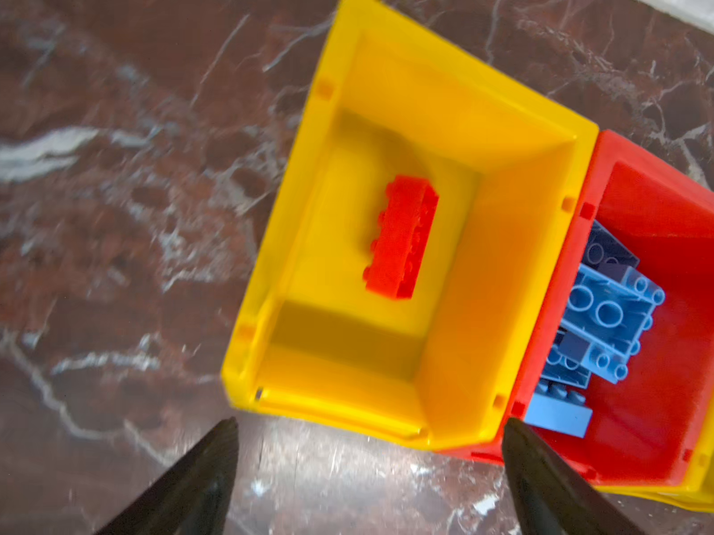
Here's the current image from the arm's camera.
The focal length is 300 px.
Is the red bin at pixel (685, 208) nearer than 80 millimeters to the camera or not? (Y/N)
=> N
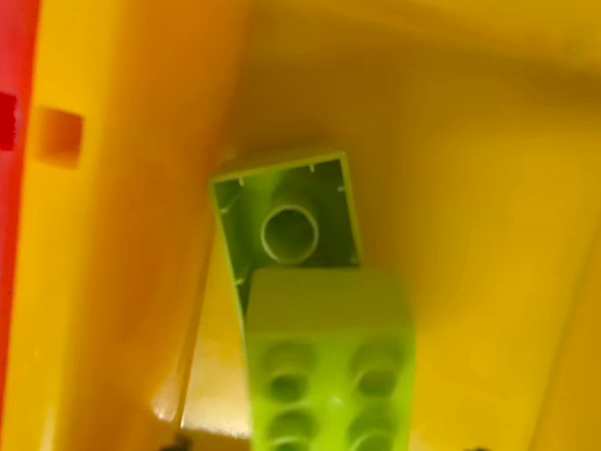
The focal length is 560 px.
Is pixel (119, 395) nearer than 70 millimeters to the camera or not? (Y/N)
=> N
